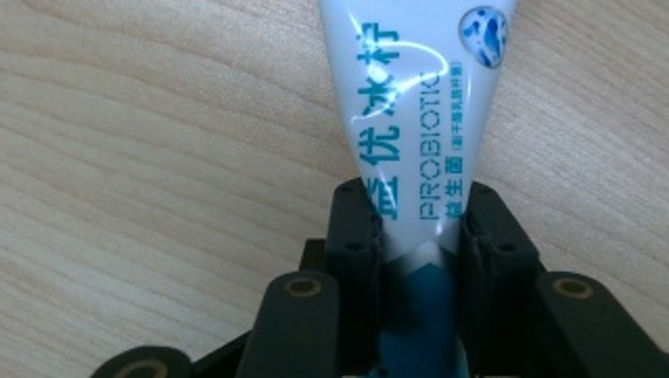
pixel (644, 251) vs the white tube at pixel (419, 69) nearer camera ... the white tube at pixel (419, 69)
pixel (417, 21) vs pixel (178, 122) nearer camera ... pixel (417, 21)
depth of pixel (644, 282) ... 10.9 cm
pixel (214, 151) depth estimate ... 11.7 cm
estimated depth of pixel (552, 34) ... 10.5 cm
camera depth of pixel (536, 224) ... 11.1 cm
range the white tube at pixel (419, 69) to pixel (417, 21) ... 0.8 cm
distance pixel (178, 122) to pixel (536, 224) ... 9.4 cm
